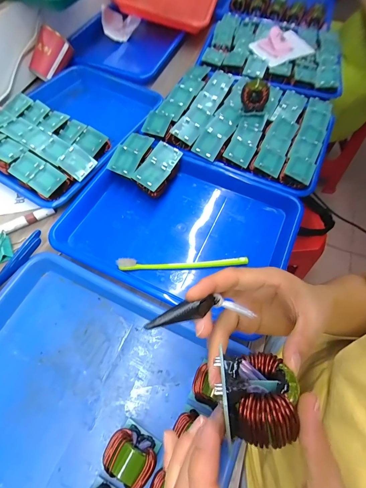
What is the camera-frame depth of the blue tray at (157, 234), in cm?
40.5
